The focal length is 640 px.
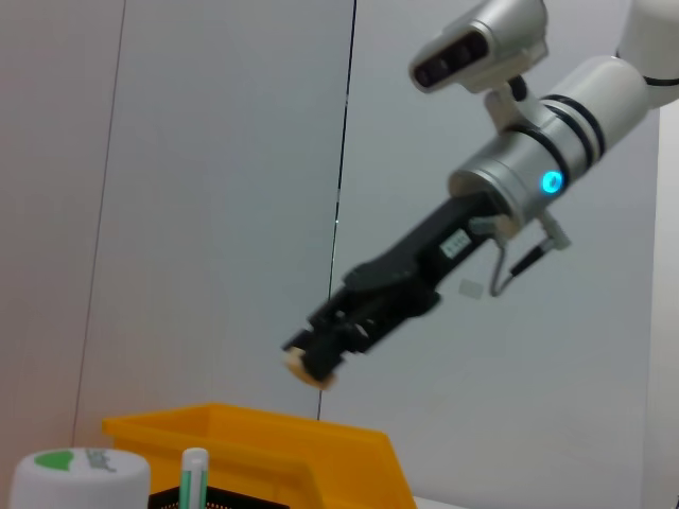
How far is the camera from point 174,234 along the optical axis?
63.4cm

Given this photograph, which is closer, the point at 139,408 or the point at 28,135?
the point at 28,135

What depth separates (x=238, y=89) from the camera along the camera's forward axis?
71.3 centimetres

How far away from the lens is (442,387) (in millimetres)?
815

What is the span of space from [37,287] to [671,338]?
217.9 centimetres

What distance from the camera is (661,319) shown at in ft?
7.246

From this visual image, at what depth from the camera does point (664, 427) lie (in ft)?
7.118

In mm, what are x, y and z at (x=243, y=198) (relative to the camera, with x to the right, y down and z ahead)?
(-100, -65, 725)

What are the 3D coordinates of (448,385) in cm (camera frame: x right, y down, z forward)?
(14.5, 16.2, 81.2)

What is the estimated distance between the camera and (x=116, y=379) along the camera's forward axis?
22.76 inches

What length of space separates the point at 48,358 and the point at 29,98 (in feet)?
0.668

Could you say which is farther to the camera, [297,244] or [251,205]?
[297,244]

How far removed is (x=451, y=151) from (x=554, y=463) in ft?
1.316

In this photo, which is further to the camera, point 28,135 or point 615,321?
point 615,321

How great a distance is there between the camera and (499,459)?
0.777 m

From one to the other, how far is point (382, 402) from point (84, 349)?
42.1 centimetres

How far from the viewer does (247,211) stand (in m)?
0.731

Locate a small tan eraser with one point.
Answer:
[303, 371]
